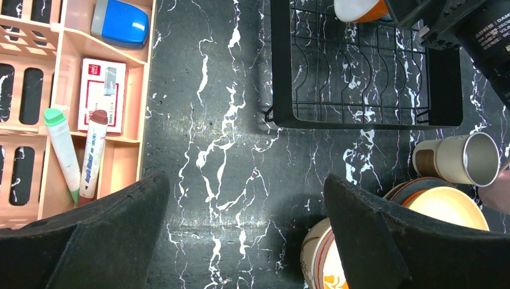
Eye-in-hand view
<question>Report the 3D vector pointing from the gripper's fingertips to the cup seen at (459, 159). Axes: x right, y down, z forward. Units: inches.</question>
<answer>11.5, 0.0, 8.0</answer>
